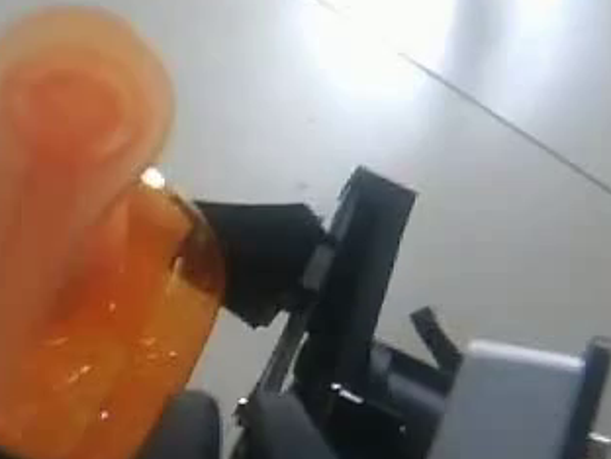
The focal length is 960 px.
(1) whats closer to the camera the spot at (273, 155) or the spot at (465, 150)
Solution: The spot at (273, 155)
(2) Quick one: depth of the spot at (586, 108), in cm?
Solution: ~75.1 cm
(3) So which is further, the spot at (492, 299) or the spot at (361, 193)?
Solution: The spot at (492, 299)
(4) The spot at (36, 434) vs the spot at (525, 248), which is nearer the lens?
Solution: The spot at (36, 434)
